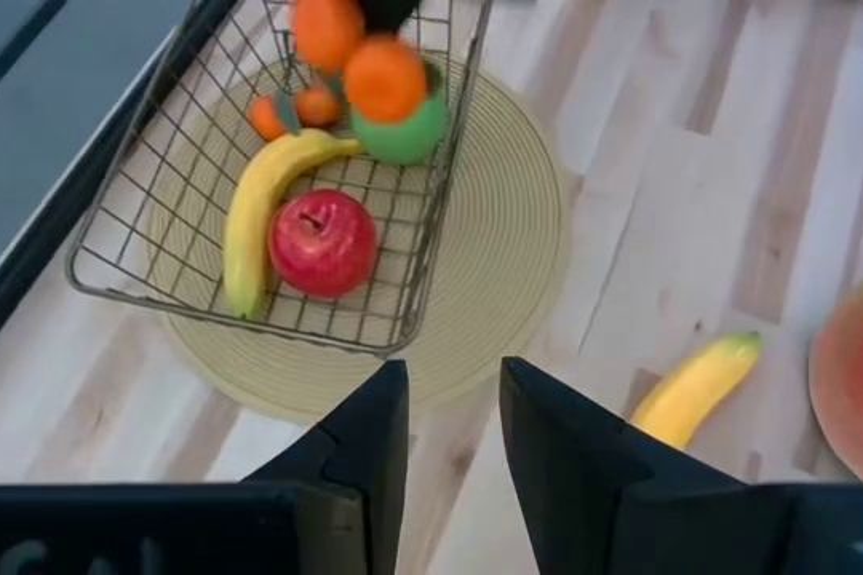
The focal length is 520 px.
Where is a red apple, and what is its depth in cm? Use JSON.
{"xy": [323, 224], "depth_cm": 37.0}
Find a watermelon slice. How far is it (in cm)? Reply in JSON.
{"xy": [859, 361], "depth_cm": 34.7}
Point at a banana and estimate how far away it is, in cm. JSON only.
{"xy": [291, 154], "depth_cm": 43.6}
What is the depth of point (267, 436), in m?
0.393
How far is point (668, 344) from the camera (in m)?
0.399
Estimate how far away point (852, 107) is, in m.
0.463
